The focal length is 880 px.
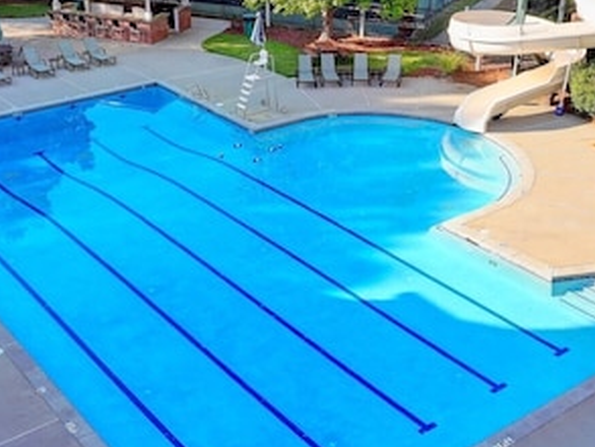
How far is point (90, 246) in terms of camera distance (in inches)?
736

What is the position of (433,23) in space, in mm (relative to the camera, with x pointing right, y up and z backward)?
(5047, 7433, -32598)

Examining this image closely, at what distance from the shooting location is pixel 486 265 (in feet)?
57.2

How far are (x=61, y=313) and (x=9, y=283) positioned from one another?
1727 millimetres

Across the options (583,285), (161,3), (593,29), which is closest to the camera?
(583,285)

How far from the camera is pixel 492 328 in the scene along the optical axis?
15.7 metres

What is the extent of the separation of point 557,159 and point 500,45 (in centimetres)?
352

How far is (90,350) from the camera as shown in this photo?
15291 millimetres

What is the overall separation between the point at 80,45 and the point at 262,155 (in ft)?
37.2

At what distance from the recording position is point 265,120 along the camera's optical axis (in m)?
24.2

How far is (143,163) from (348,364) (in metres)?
10.1

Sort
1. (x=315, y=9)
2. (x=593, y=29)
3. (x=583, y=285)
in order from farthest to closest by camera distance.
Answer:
(x=315, y=9), (x=593, y=29), (x=583, y=285)

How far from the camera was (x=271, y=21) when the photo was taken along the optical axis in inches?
1278

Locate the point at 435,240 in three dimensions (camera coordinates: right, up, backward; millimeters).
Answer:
(2905, -362, -18519)

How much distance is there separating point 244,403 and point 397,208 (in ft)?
25.1

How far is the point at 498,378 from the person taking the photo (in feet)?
47.6

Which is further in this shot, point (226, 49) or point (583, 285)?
point (226, 49)

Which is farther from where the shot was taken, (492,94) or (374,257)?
(492,94)

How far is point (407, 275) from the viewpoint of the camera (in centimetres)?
1738

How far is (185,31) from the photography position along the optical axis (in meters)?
32.8

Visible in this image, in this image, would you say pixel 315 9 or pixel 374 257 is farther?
pixel 315 9

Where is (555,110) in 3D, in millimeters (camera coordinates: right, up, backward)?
(7095, 3105, -24212)

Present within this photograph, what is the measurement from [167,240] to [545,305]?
7909 mm
